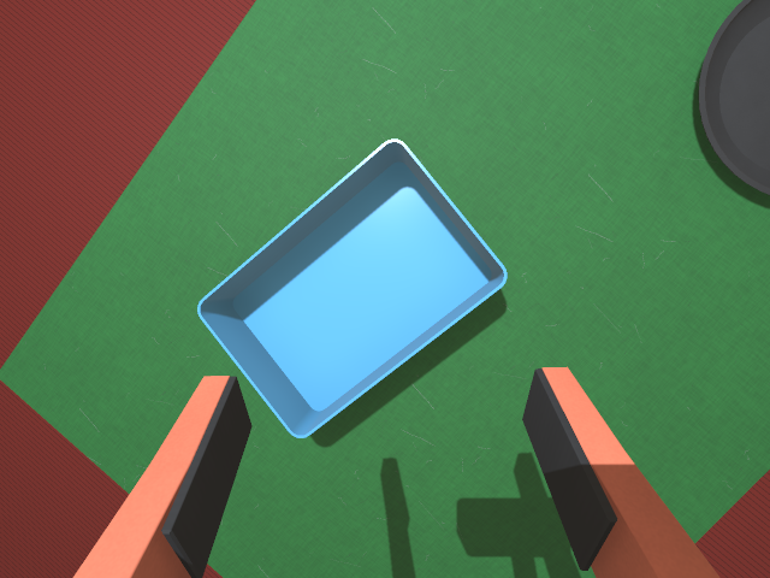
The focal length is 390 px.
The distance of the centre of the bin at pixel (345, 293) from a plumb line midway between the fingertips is 5.2 cm.
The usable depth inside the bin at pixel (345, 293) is 5.1 cm.
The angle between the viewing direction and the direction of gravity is 7 deg.
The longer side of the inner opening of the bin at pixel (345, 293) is 19.9 cm.
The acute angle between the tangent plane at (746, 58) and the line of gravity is 90 deg.
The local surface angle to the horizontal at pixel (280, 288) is 0 deg.
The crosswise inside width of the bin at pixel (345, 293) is 12.9 cm.
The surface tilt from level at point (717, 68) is 24 deg.
